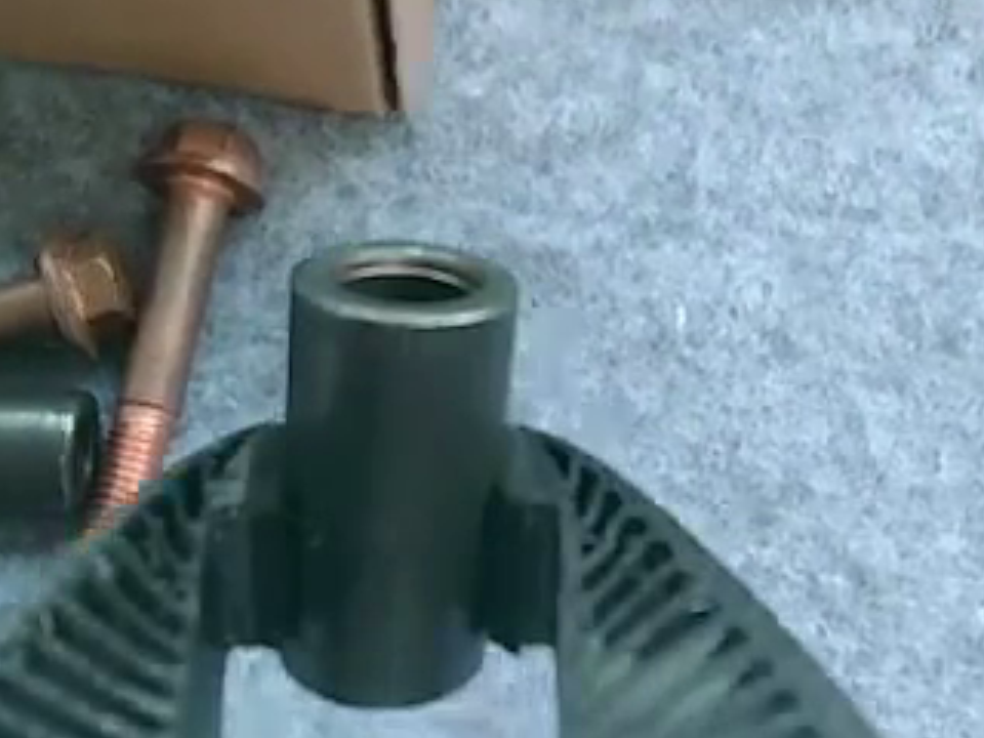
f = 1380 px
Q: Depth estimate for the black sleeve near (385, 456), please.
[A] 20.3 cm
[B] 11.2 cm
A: B
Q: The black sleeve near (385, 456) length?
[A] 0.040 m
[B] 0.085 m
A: A
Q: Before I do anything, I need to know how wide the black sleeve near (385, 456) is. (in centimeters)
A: 1.8 cm.
